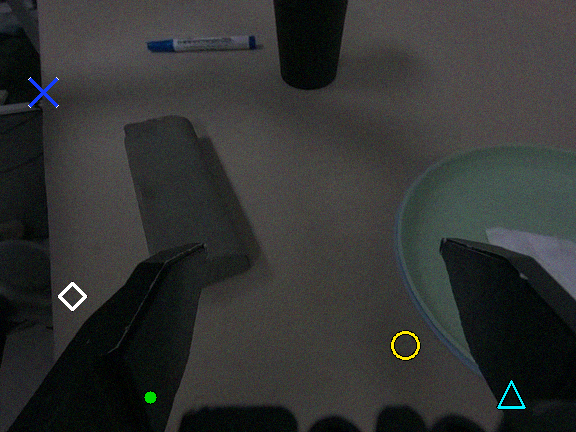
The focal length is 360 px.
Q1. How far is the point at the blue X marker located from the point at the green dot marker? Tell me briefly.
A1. Roughly 46.0 centimeters in a straight line.

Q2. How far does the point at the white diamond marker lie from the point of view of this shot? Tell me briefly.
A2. Approximately 25.6 centimeters.

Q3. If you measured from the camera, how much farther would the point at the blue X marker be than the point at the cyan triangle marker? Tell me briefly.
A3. 33.4 centimeters, approximately.

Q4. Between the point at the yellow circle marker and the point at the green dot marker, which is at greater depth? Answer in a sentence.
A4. The point at the yellow circle marker is more distant.

